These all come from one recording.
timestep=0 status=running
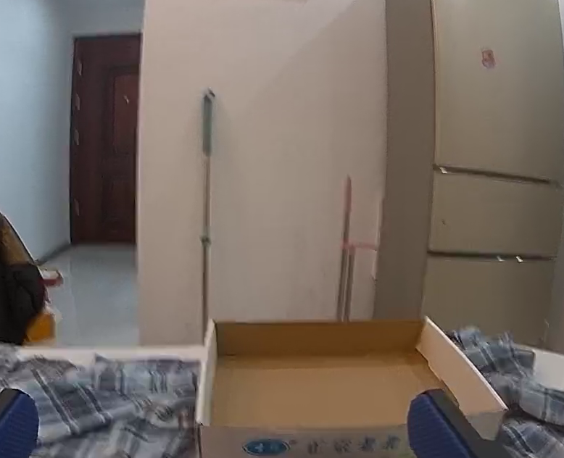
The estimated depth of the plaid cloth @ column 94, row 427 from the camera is 1.0 ft.
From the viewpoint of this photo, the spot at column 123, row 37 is 12.9 ft away.
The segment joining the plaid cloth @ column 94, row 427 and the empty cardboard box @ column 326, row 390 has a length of 0.7 ft.
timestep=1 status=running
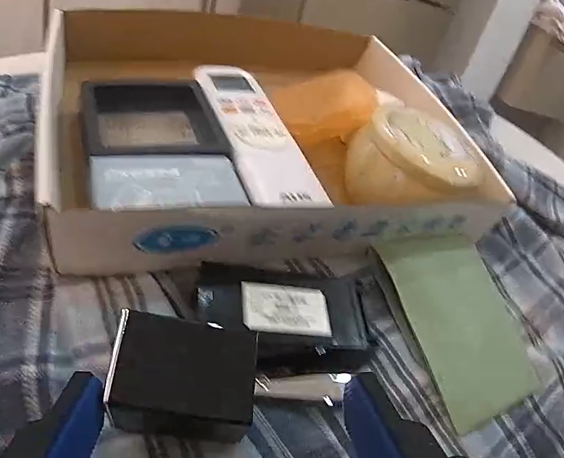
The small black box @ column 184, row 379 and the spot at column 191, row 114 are 0.5 ft apart.
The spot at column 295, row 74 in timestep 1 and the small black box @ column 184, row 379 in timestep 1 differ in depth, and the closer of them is the small black box @ column 184, row 379 in timestep 1.
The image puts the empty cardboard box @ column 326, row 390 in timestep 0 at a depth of 1.3 ft.
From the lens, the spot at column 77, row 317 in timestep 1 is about 0.5 ft away.
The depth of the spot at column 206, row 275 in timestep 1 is 0.5 ft.
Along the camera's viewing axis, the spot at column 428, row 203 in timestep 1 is 0.7 ft out.
